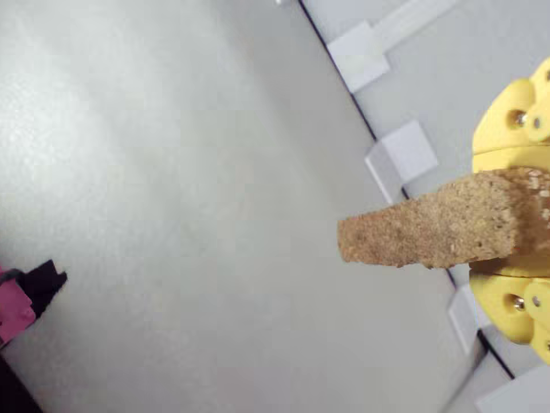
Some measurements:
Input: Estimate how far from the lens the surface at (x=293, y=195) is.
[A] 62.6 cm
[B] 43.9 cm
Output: [A]
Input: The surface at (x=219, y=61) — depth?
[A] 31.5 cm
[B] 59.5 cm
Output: [B]
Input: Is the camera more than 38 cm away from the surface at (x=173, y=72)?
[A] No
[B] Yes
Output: [B]
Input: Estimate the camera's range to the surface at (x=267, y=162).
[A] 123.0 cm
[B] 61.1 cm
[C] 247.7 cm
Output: [B]
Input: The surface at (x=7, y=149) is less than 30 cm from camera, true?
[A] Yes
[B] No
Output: [B]
